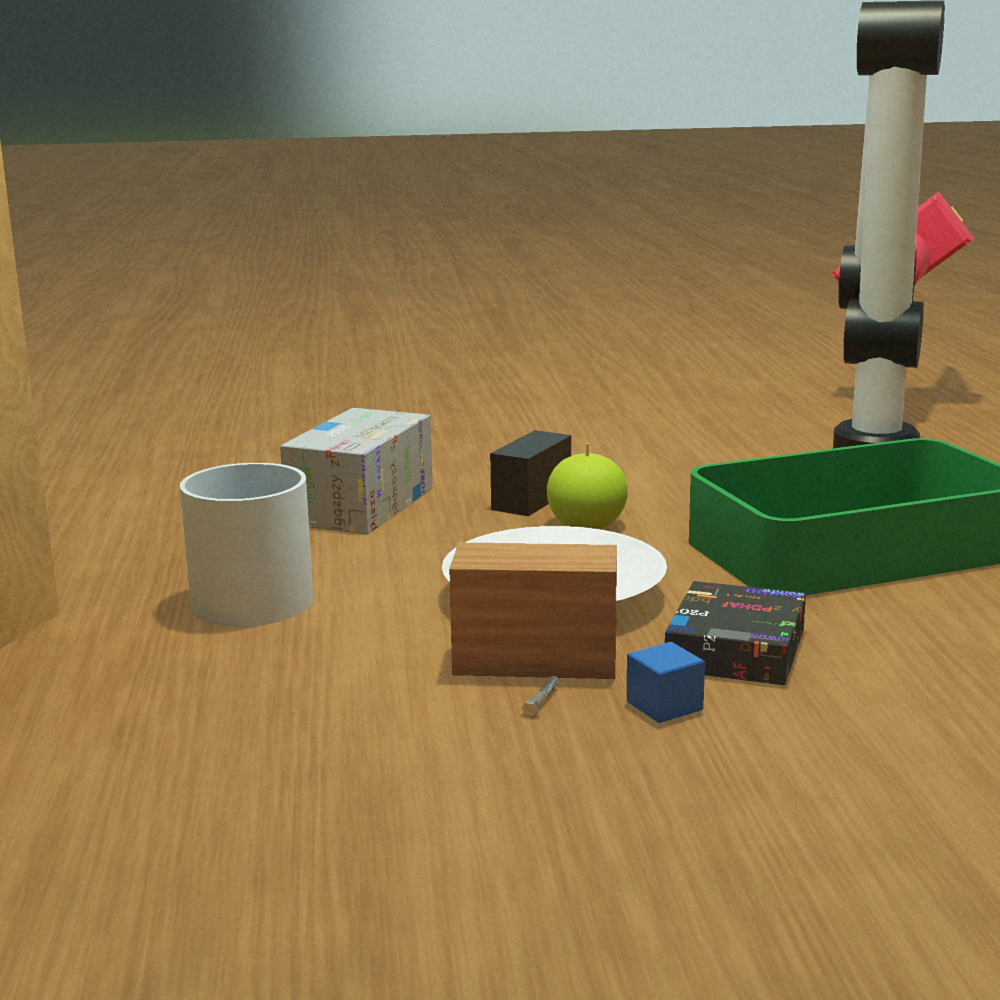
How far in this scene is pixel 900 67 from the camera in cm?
109.4

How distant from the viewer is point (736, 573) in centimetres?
100.1

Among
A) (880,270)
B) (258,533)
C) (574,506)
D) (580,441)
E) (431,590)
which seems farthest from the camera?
(580,441)

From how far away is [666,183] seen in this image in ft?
11.55

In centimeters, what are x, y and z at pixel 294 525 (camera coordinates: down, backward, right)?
(1.7, -93.3, -13.6)

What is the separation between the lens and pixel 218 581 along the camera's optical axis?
92.6cm

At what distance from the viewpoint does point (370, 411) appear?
47.23 inches

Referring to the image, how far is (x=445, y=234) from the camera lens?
2707 millimetres

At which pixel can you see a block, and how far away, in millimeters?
(526, 471), 1124 millimeters

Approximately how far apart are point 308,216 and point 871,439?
2.01 m

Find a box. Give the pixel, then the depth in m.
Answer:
(740, 630), 0.851 m

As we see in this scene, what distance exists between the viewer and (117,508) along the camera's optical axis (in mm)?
1171

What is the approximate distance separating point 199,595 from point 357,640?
0.12 m

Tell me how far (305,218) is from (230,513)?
2164 millimetres

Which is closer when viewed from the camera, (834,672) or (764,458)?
(834,672)

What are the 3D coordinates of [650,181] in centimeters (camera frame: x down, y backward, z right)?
(-80.9, -357.1, 38.2)

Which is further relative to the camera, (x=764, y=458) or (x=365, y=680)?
(x=764, y=458)

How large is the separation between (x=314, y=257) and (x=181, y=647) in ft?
5.39

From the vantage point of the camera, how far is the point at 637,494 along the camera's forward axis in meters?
1.19
